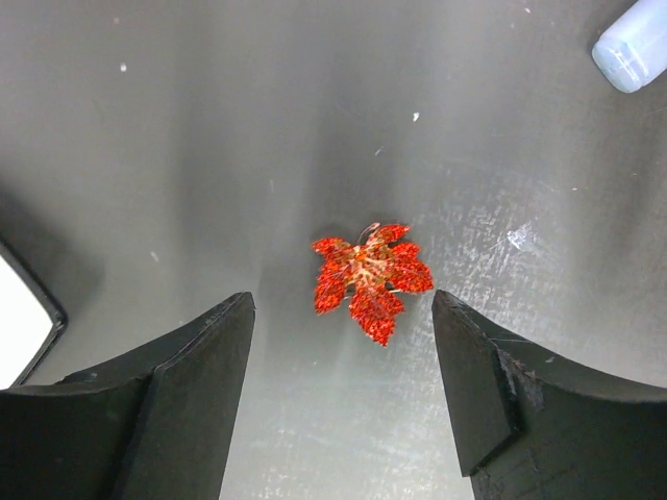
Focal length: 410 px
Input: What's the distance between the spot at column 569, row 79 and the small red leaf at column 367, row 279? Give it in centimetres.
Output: 10.3
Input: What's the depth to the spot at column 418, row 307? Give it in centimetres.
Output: 16.5
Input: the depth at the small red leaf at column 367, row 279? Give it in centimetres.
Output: 15.5
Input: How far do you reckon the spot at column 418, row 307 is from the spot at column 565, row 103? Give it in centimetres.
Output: 9.4
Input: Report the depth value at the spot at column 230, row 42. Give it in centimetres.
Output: 14.1
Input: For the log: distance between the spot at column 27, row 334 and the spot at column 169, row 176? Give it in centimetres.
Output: 7.2
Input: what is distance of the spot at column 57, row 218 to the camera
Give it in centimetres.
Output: 15.4
